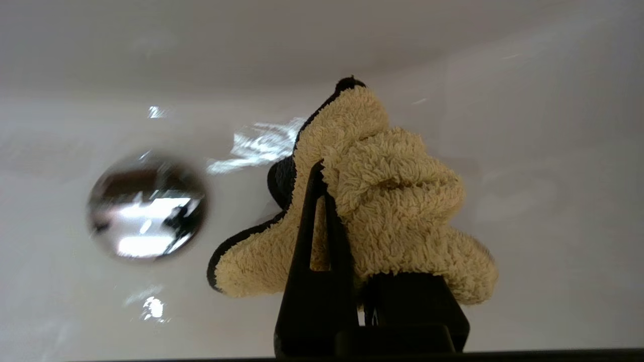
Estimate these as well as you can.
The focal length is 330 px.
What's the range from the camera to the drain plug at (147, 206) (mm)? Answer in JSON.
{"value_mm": 207}
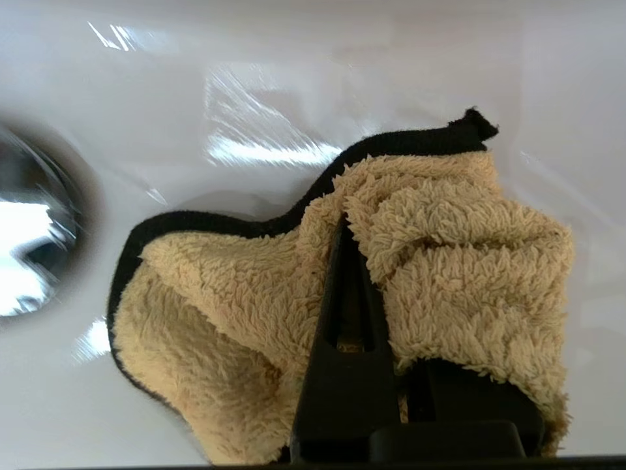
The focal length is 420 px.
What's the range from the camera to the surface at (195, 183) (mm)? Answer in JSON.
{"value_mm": 151}
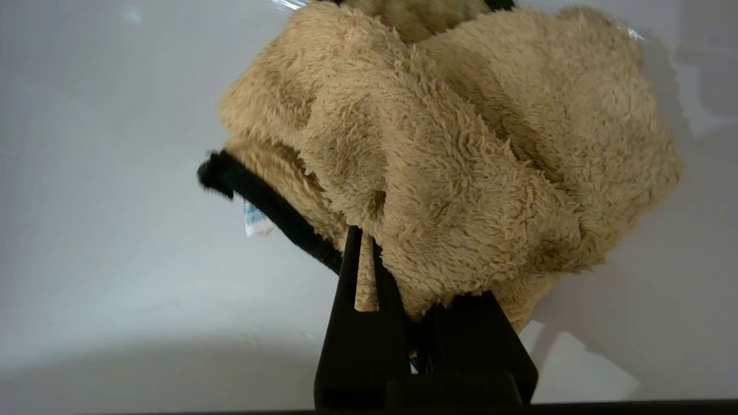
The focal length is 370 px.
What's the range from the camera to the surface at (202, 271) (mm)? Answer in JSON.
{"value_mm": 160}
